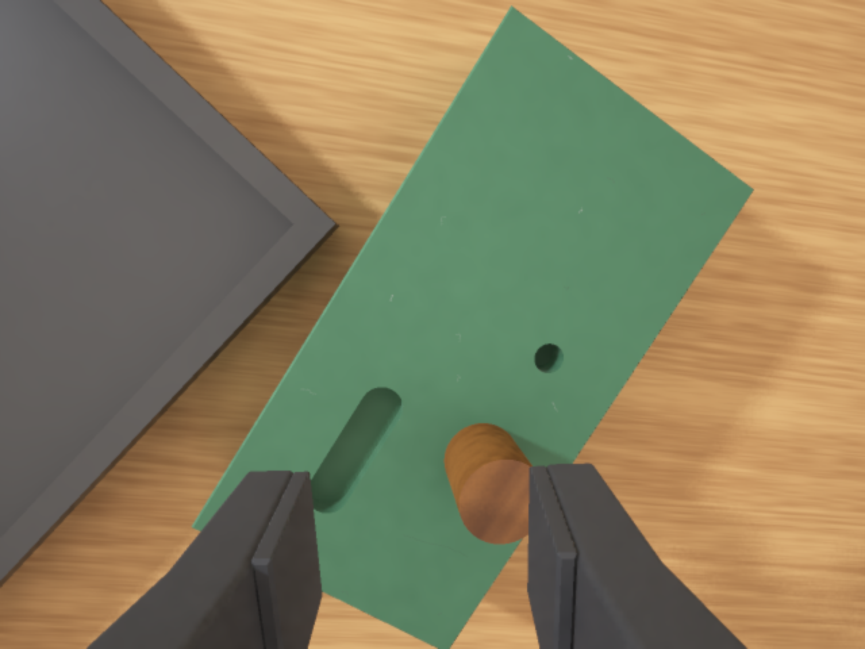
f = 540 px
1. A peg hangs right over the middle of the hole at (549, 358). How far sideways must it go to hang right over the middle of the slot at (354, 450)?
52 mm
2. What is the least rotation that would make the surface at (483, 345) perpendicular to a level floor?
90°
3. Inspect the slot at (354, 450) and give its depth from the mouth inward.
6 mm
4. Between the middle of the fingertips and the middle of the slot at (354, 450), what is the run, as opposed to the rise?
13 mm
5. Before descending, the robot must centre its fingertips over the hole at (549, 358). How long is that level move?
39 mm
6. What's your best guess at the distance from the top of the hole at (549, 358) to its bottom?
8 mm
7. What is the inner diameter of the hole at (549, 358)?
7 mm
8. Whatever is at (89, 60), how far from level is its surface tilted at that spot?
0°
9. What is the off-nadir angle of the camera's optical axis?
11°
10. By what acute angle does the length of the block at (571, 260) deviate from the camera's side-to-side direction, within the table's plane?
58°
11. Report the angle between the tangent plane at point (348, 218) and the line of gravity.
90°
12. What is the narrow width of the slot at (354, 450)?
10 mm
